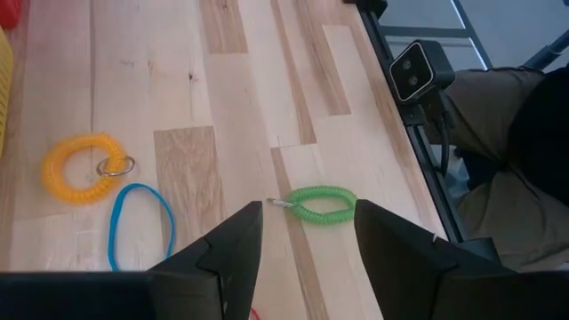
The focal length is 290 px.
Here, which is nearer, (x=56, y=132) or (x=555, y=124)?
(x=56, y=132)

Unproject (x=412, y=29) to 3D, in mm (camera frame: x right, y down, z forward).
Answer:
(739, -777, 1668)

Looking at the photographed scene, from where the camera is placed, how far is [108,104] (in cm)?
22.5

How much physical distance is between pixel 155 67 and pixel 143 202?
119 mm

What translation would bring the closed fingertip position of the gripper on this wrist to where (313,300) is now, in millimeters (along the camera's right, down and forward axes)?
(9, 81, 98)

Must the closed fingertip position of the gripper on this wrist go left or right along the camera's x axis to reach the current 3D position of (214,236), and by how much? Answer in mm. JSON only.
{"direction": "left", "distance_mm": 29}

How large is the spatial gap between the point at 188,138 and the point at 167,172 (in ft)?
0.106

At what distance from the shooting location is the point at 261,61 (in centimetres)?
27.5

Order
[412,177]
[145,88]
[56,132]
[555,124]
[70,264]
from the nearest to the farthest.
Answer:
[70,264]
[56,132]
[145,88]
[412,177]
[555,124]

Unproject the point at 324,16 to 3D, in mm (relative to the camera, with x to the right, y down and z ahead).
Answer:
(43, -163, 319)

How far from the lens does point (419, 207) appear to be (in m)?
0.257

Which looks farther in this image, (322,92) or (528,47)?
(528,47)

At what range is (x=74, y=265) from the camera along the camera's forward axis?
0.182 m

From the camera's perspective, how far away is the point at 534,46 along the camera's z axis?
189.1 centimetres

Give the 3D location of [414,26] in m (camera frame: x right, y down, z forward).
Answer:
(0.758, -0.806, 1.686)

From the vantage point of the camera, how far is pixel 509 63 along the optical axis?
1.767m

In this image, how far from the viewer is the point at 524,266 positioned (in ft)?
1.291

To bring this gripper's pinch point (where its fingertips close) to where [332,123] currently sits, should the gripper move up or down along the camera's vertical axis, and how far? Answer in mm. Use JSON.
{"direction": "up", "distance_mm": 56}

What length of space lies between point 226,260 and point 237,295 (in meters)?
0.014

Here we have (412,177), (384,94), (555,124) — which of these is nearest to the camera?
(412,177)

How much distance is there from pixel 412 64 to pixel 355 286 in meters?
0.204

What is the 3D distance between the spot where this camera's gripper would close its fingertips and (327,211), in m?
0.128

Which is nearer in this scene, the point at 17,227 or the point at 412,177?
the point at 17,227

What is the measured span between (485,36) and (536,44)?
1.354 feet

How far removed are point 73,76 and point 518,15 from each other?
2.693m

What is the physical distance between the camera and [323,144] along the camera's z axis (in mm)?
258

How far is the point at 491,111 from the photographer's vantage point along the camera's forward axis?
467 mm
